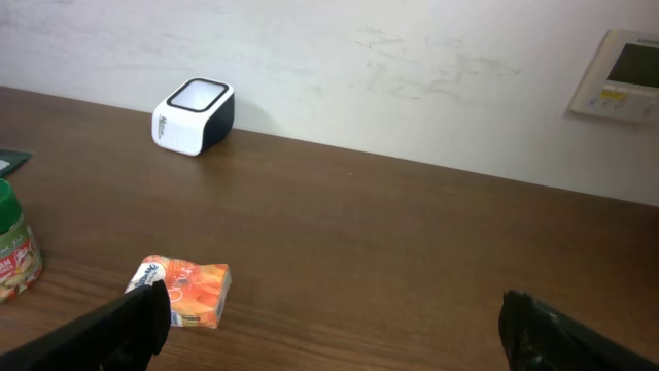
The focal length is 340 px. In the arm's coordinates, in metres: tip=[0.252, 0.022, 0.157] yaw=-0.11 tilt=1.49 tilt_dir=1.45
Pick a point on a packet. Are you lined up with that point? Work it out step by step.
Packet: at (198, 282)
Where the gripper would land, going straight down: below the image
Offset right in the image ≈ -0.090 m
Offset up in the image ≈ 0.134 m
Image right, in the arm's axes = (cos(yaw), sin(yaw)) = (cos(-0.11), sin(-0.11)) = (0.994, -0.110)
Image up, in the arm's axes = (-sin(yaw), cos(yaw)) = (0.110, 0.994)
Move = offset right × image right + offset up × image up = -0.090 × (0.994, -0.110) + 0.134 × (0.110, 0.994) = (-0.075, 0.143) m
Goal = tip + move = (0.252, 0.022) + (-0.075, 0.143) = (0.177, 0.165) m
Length of the move = √((-0.075)² + 0.143²) = 0.161 m
Lined up (within 0.02 m)? 0.161 ≥ 0.02, so no
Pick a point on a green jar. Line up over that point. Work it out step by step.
Green jar: at (22, 263)
Where the gripper would land, going straight down: below the image
Offset right in the image ≈ -0.231 m
Offset up in the image ≈ 0.134 m
Image right, in the arm's axes = (cos(yaw), sin(yaw)) = (cos(-0.11), sin(-0.11)) = (0.994, -0.110)
Image up, in the arm's axes = (-sin(yaw), cos(yaw)) = (0.110, 0.994)
Move = offset right × image right + offset up × image up = -0.231 × (0.994, -0.110) + 0.134 × (0.110, 0.994) = (-0.215, 0.159) m
Goal = tip + move = (0.252, 0.022) + (-0.215, 0.159) = (0.037, 0.181) m
Length of the move = √((-0.215)² + 0.159²) = 0.267 m
Lined up already (within 0.02 m)? 0.267 ≥ 0.02, so no
